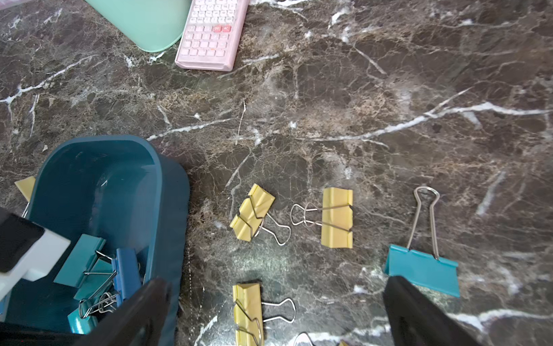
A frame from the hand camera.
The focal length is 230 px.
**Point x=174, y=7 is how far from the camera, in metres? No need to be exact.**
0.28

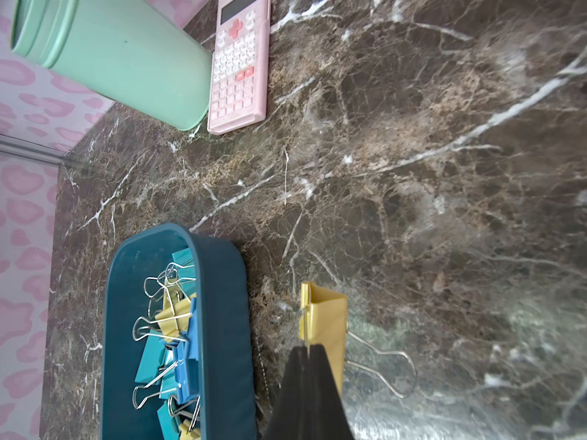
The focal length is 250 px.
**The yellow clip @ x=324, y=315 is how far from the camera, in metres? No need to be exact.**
0.11

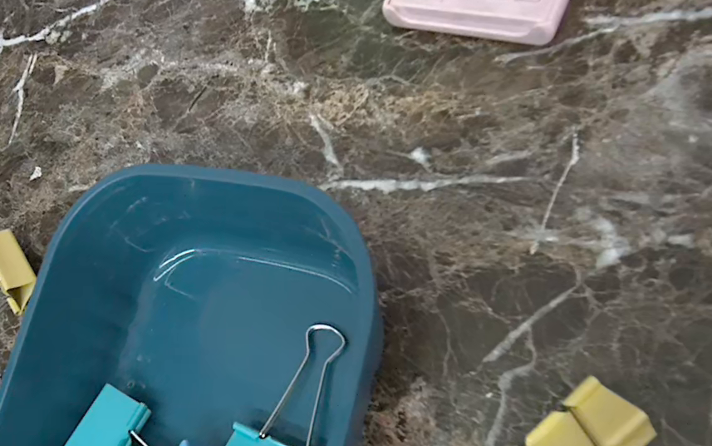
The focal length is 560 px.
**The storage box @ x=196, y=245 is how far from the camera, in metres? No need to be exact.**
0.29

